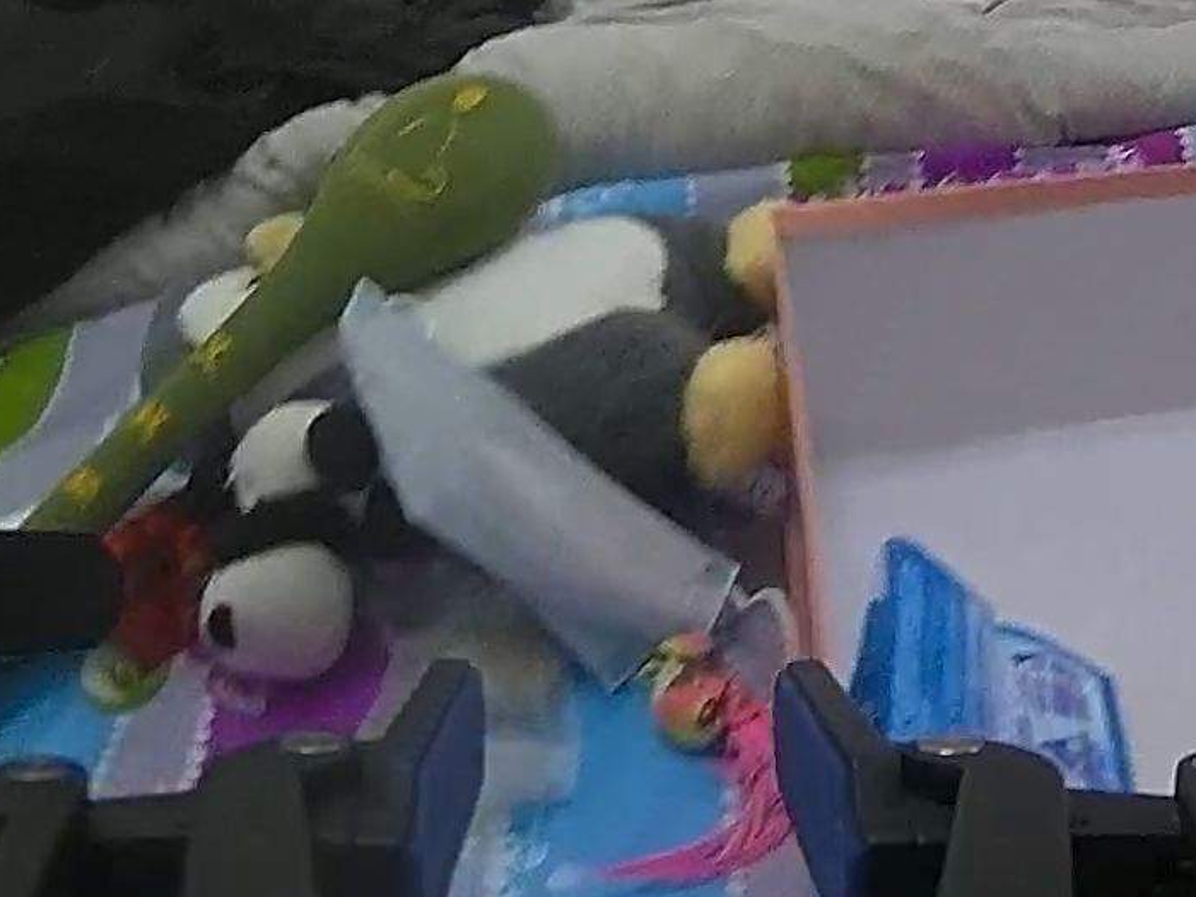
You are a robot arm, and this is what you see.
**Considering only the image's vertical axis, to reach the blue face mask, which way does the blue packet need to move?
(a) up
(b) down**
a

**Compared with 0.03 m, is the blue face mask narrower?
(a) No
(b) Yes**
a

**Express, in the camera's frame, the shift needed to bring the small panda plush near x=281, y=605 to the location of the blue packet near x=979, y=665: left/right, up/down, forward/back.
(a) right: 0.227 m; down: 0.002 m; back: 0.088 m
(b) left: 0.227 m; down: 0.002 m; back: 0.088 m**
a

